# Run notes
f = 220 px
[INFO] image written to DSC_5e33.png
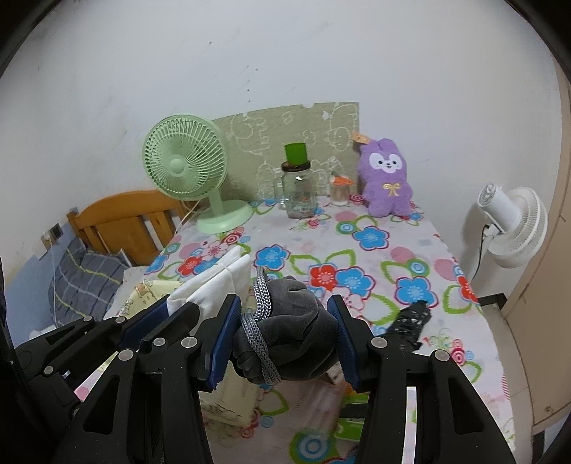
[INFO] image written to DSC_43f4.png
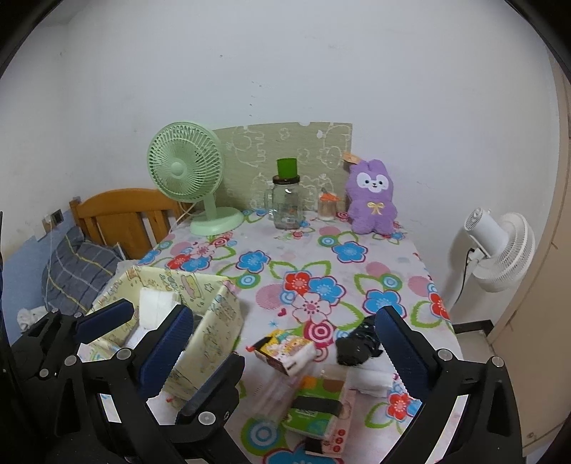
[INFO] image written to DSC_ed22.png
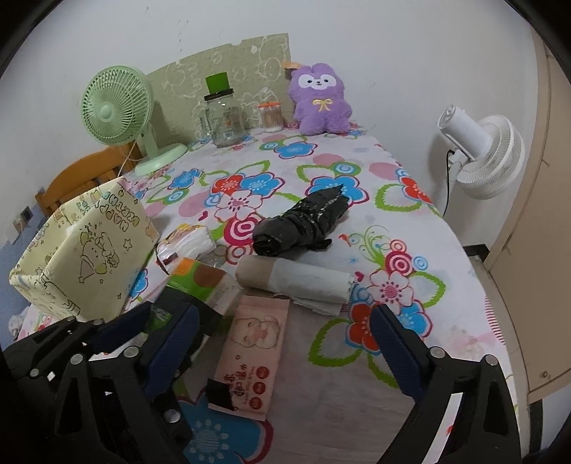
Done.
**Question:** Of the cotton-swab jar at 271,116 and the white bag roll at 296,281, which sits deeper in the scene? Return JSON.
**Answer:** {"estimate": "cotton-swab jar"}

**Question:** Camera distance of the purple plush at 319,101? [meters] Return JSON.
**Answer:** {"estimate_m": 0.41}

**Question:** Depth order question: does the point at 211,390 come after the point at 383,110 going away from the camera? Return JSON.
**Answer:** {"estimate": false}

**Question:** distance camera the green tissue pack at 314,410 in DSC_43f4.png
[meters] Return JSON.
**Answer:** {"estimate_m": 0.18}

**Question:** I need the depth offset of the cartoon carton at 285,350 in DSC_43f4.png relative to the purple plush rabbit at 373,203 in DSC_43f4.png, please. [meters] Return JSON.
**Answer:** {"estimate_m": -0.29}

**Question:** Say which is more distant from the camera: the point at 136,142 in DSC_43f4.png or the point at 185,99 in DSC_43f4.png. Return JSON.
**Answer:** {"estimate": "point at 136,142 in DSC_43f4.png"}

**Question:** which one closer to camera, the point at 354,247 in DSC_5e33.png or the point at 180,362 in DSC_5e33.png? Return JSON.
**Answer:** {"estimate": "point at 180,362 in DSC_5e33.png"}

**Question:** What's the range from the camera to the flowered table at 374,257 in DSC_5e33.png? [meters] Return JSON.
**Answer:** {"estimate_m": 0.40}

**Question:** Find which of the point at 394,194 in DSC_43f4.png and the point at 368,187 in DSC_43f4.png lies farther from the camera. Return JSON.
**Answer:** {"estimate": "point at 394,194 in DSC_43f4.png"}

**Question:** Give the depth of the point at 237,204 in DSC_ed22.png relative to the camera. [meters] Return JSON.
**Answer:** {"estimate_m": 0.28}

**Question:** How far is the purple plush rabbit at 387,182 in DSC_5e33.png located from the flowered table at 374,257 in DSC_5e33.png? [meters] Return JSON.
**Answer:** {"estimate_m": 0.21}

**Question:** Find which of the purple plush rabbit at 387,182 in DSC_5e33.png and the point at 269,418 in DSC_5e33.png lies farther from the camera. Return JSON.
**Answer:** {"estimate": "purple plush rabbit at 387,182 in DSC_5e33.png"}

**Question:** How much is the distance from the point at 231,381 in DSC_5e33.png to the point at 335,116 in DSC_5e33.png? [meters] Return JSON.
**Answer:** {"estimate_m": 0.62}

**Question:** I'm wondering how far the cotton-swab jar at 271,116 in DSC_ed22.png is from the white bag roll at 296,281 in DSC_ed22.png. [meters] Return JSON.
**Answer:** {"estimate_m": 0.48}

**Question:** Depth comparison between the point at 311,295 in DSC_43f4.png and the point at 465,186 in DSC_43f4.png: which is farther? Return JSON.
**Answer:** {"estimate": "point at 465,186 in DSC_43f4.png"}

